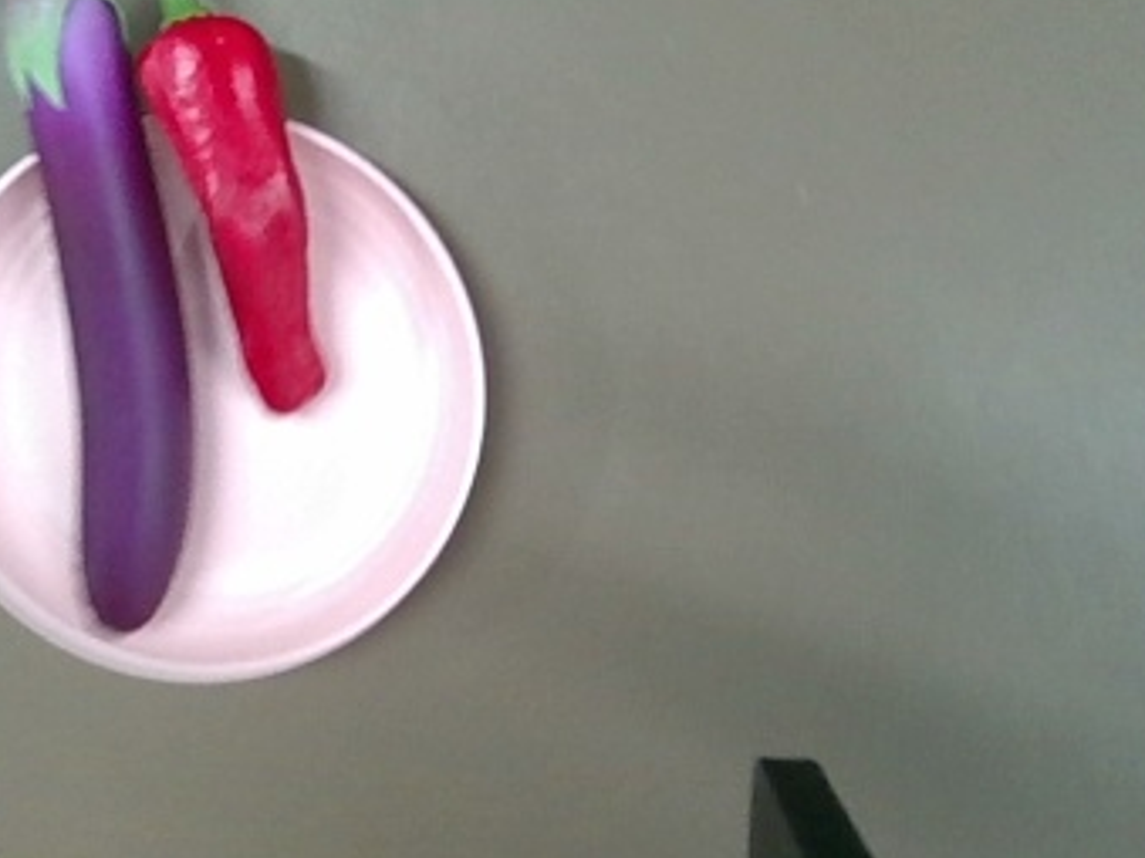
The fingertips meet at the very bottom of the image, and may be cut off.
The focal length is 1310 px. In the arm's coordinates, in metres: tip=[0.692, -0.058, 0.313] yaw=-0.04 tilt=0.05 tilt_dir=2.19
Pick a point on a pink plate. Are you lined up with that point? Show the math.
Pink plate: pixel (369, 494)
Where the gripper would land: (450, 481)
Offset right in the picture ≈ -0.029 m
Offset up in the picture ≈ -0.005 m
Picture right, in the arm's axes = (cos(yaw), sin(yaw)) = (cos(-0.04), sin(-0.04)) = (0.999, -0.040)
Picture up, in the arm's axes = (-sin(yaw), cos(yaw)) = (0.040, 0.999)
Move = offset right × picture right + offset up × picture up = -0.029 × (0.999, -0.040) + (-0.005) × (0.040, 0.999) = (-0.029, -0.004) m
Goal = tip + move = (0.692, -0.058) + (-0.029, -0.004) = (0.663, -0.062) m
Length of the move = √((-0.029)² + (-0.004)²) = 0.029 m
Lined up (within 0.02 m)? 0.029 ≥ 0.02, so no
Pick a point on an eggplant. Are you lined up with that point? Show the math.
Eggplant: pixel (119, 329)
Where the gripper would land: (450, 481)
Offset right in the picture ≈ -0.103 m
Offset up in the picture ≈ 0.056 m
Picture right, in the arm's axes = (cos(yaw), sin(yaw)) = (cos(-0.04), sin(-0.04)) = (0.999, -0.040)
Picture up, in the arm's axes = (-sin(yaw), cos(yaw)) = (0.040, 0.999)
Move = offset right × picture right + offset up × picture up = -0.103 × (0.999, -0.040) + 0.056 × (0.040, 0.999) = (-0.101, 0.060) m
Goal = tip + move = (0.692, -0.058) + (-0.101, 0.060) = (0.591, 0.002) m
Length of the move = √((-0.101)² + 0.060²) = 0.117 m
Lined up (within 0.02 m)? 0.117 ≥ 0.02, so no
